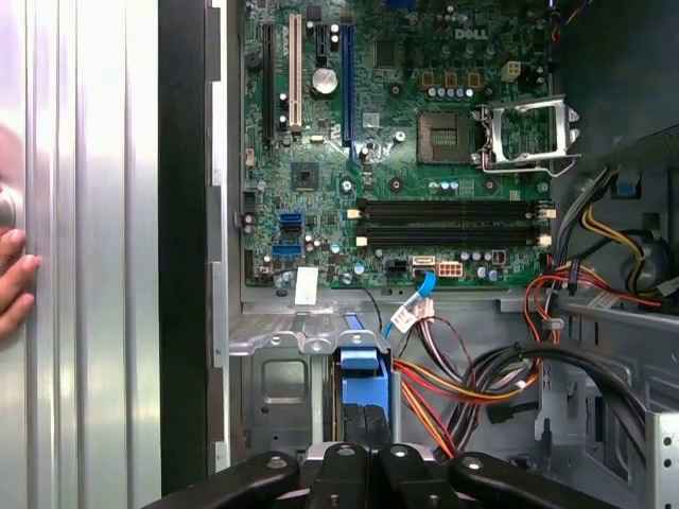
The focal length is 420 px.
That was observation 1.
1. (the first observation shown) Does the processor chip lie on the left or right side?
right
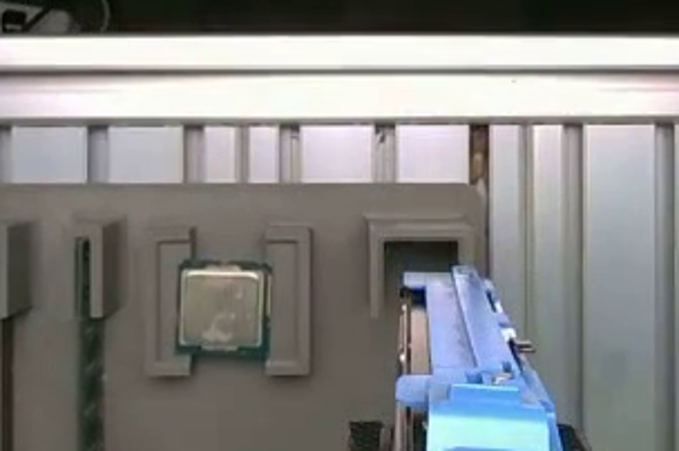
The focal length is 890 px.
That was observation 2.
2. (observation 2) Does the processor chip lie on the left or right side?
left
